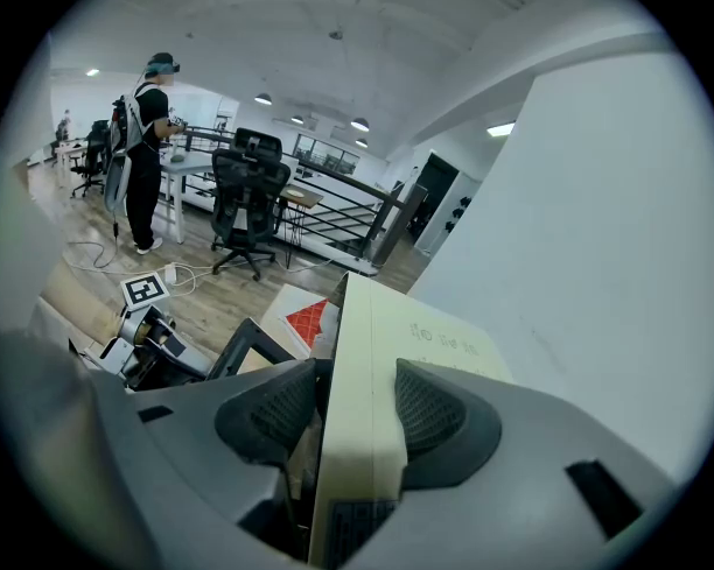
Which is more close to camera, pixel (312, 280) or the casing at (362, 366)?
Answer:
Should be the casing at (362, 366).
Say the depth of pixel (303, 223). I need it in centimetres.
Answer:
Around 221.0 centimetres.
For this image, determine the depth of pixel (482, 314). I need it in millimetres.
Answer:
It's roughly 514 millimetres from the lens.
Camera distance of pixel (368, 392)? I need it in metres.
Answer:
Around 0.092 metres.
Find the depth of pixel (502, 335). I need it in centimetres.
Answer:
42.1 centimetres, roughly.
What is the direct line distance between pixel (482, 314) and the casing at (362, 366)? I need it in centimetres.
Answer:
~58.2 centimetres
